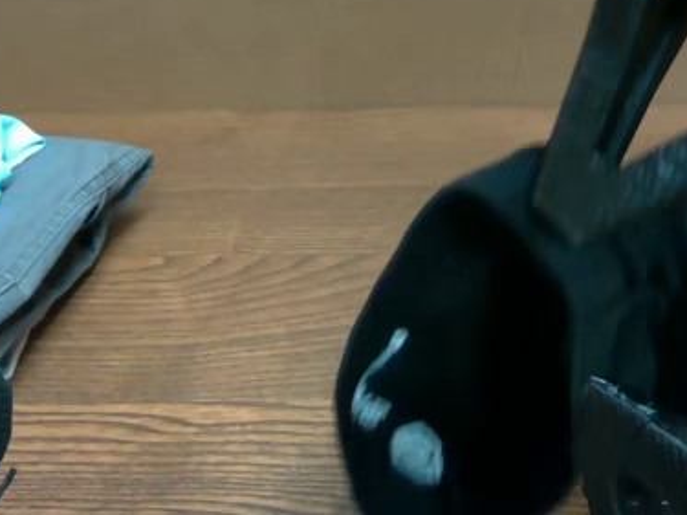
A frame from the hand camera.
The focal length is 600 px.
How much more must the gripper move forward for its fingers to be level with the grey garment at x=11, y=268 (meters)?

Around 0.182 meters

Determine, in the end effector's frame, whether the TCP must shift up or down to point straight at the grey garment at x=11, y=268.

Down

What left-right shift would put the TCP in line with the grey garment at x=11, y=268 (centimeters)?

Left by 14.5 centimeters

